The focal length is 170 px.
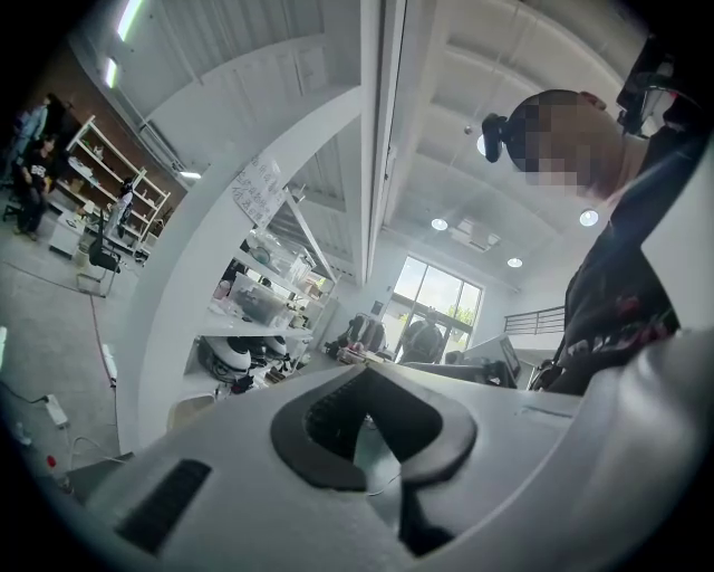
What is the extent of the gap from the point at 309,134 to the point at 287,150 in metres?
0.174

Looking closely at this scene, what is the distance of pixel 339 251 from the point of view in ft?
15.381

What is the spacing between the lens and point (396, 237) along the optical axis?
22.096ft

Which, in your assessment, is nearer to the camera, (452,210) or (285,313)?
(285,313)

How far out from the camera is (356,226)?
8.845 feet

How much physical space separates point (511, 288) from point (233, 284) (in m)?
9.056

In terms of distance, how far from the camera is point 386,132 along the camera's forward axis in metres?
1.308

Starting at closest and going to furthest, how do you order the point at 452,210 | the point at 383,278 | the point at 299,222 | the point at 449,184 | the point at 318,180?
1. the point at 299,222
2. the point at 318,180
3. the point at 449,184
4. the point at 452,210
5. the point at 383,278

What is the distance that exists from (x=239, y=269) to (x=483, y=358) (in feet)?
6.262

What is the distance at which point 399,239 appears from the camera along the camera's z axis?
672.4 cm

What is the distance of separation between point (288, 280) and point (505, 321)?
7.940 meters

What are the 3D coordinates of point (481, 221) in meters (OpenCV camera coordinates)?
(3.992, -2.041, 4.661)

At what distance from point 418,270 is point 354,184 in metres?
5.284

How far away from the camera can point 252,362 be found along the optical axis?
1.247 meters

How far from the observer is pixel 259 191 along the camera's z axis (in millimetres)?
590

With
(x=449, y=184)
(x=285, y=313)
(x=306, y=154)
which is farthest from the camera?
(x=449, y=184)

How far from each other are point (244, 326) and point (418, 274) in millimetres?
6243

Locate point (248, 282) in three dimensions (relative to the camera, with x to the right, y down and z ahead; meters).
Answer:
(-1.089, -0.016, 1.471)

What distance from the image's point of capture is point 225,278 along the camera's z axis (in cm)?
137.3

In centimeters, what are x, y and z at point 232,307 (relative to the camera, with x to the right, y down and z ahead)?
(-100.5, 19.0, 114.1)

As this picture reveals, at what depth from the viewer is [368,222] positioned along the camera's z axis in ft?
9.807

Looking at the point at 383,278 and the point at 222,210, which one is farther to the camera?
the point at 383,278
